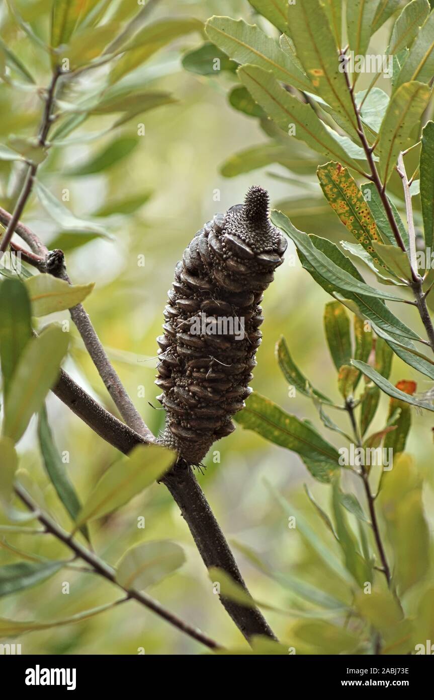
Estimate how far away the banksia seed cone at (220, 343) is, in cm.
81.4
